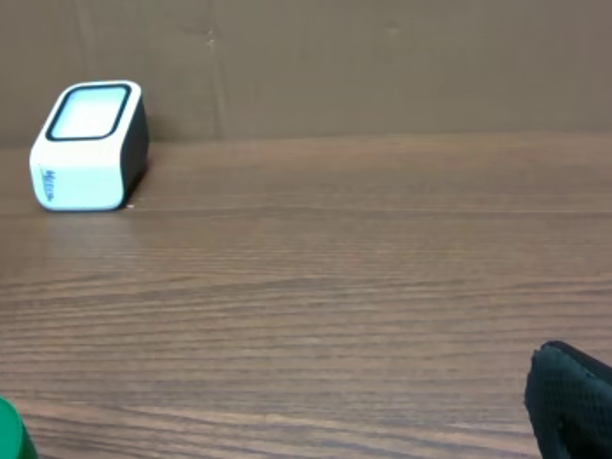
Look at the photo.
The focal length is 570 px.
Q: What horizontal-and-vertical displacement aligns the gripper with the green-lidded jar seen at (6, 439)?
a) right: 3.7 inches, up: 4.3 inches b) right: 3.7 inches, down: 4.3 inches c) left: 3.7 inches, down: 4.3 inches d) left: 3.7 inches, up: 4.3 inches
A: c
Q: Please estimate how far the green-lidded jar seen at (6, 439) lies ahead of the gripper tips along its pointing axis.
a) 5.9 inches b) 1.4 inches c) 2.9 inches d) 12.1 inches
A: c
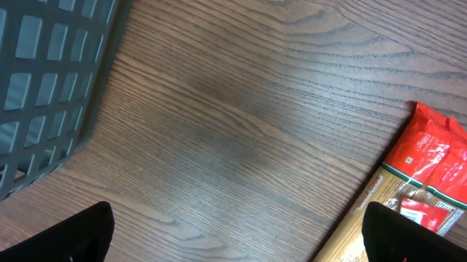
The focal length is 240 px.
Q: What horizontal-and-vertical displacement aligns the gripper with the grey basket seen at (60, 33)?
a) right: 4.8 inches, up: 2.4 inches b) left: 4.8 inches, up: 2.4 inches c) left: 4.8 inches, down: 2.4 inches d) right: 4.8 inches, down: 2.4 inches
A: b
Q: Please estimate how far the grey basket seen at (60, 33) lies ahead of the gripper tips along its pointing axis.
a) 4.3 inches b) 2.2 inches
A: a
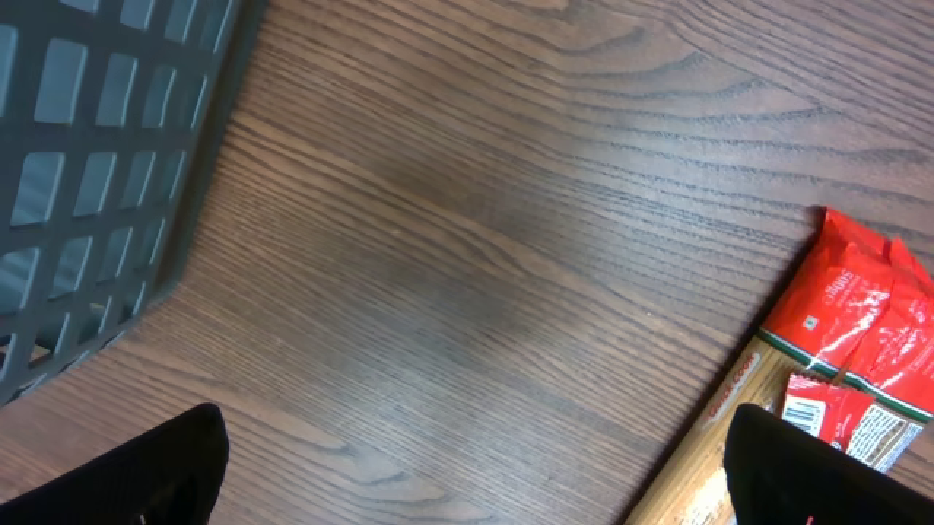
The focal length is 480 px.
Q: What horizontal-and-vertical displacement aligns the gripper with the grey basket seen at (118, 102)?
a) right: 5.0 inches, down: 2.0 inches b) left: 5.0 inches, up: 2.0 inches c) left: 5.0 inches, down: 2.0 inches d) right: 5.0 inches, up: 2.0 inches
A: b
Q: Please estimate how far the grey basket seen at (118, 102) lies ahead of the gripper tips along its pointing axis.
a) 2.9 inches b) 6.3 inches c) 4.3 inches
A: c
